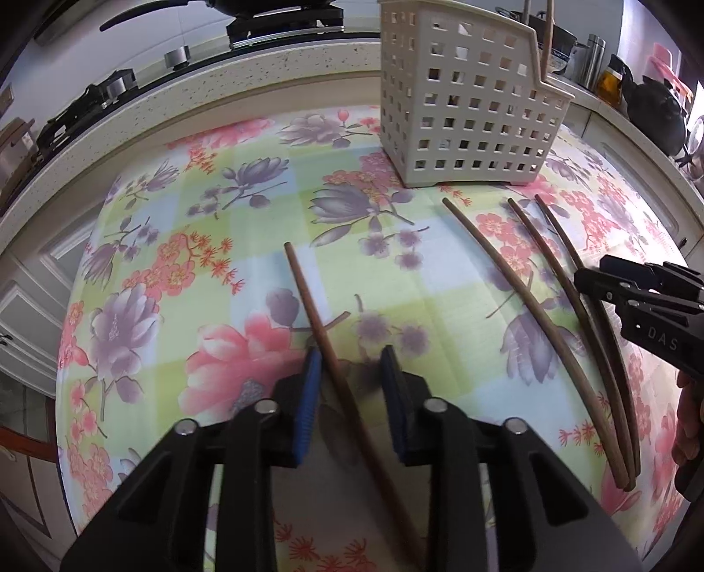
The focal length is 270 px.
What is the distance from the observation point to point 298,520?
89 millimetres

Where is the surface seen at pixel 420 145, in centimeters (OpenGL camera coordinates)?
(5.0, 10.2, -16.8)

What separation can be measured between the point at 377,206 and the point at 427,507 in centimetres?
18.8

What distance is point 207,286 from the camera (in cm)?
15.7

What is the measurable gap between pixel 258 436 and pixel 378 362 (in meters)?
0.078

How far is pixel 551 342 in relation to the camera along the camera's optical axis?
5.11 inches

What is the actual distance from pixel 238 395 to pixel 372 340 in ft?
0.247

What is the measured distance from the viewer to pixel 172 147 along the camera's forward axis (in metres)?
0.253

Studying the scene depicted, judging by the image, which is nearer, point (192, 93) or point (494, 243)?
point (494, 243)

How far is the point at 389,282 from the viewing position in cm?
15.6

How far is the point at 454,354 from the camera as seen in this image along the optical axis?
13.1cm

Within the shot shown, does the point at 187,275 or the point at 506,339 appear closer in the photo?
the point at 506,339

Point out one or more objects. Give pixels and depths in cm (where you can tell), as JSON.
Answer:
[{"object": "speckled counter", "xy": [263, 74], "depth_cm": 21.0}, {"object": "dark kettle", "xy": [655, 110]}, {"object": "floral tablecloth", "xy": [211, 229], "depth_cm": 18.4}, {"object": "white perforated basket", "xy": [462, 110], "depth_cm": 14.2}]

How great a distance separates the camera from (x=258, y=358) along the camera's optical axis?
0.435 ft

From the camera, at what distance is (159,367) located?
0.128 metres

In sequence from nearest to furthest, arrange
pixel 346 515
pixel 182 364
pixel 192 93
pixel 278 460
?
pixel 278 460, pixel 346 515, pixel 182 364, pixel 192 93

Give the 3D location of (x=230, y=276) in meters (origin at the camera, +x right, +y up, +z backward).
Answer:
(-0.076, 0.009, -0.161)

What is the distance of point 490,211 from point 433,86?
4.21 inches
